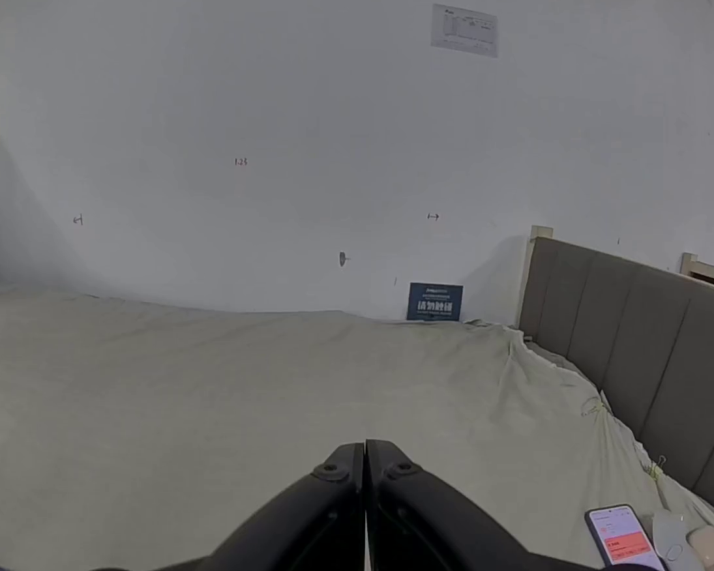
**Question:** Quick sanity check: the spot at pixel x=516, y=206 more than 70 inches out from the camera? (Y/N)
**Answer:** N

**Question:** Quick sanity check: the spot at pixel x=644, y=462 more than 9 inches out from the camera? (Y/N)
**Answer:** Y

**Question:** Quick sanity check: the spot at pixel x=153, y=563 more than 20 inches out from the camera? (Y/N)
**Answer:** N

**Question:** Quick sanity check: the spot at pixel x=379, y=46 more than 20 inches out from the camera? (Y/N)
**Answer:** Y

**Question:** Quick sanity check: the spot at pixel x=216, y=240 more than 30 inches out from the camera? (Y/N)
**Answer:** Y

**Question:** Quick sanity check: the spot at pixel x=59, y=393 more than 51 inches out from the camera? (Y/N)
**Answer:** N

